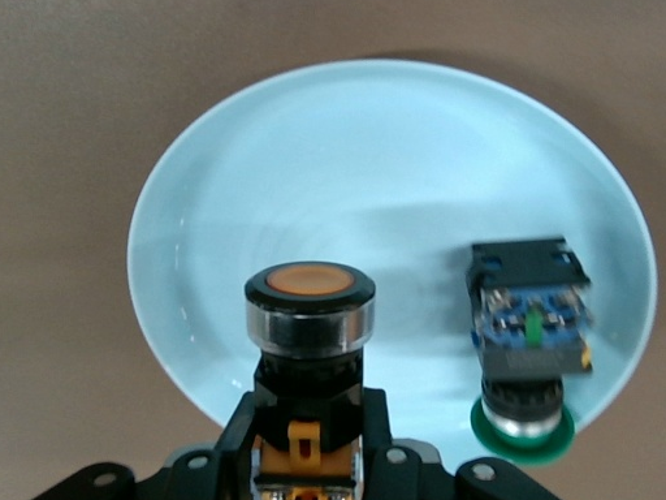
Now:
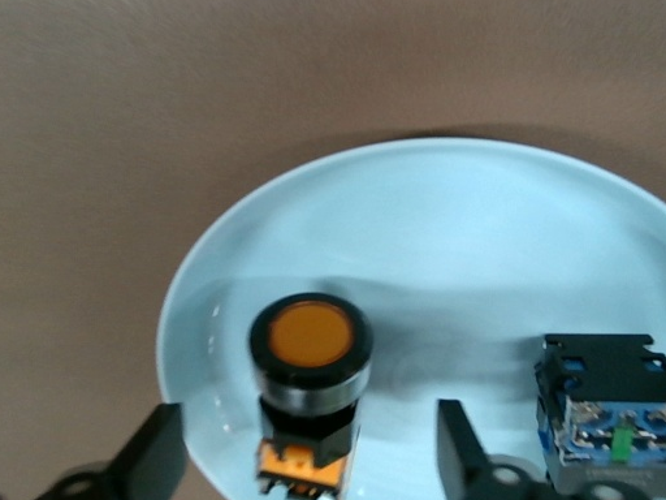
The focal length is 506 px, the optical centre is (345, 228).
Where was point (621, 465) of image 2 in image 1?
[535, 349]
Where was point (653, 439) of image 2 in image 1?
[561, 323]
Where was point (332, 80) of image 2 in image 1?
[260, 19]
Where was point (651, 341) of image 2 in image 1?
[563, 241]
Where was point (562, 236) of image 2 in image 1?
[476, 150]
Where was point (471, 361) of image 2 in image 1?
[410, 273]
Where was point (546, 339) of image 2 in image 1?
[473, 247]
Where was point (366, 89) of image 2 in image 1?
[290, 26]
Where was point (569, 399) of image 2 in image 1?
[485, 291]
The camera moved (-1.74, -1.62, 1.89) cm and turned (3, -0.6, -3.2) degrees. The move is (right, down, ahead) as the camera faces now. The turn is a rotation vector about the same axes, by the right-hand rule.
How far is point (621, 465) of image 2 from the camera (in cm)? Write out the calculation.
Match in image 1: (535, 349)
Lens distortion: small
Corrected for the turn = (535, 349) rotated by (-3, 0.6, 3.2) degrees = (536, 389)
Parallax in x = 536 − 621 = -85 px
Pixels from centre = 536 − 345 = 191 px
Depth = (focal length × move right − pixels from centre × move ahead) / parallax = (506 × (-1.74) − 191 × 1.89) / (-85) = (-880.44 − 360.99) / (-85) = -1241.43 / (-85) = 14.6 cm
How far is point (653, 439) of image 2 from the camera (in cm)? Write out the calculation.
Match in image 1: (561, 323)
Lens distortion: small
Corrected for the turn = (561, 323) rotated by (-3, 0.6, 3.2) degrees = (563, 364)
Parallax in x = 563 − 653 = -90 px
Pixels from centre = 563 − 345 = 218 px
Depth = (focal length × move right − pixels from centre × move ahead) / parallax = (506 × (-1.74) − 218 × 1.89) / (-90) = (-880.44 − 412.02) / (-90) = -1292.46 / (-90) = 14.4 cm
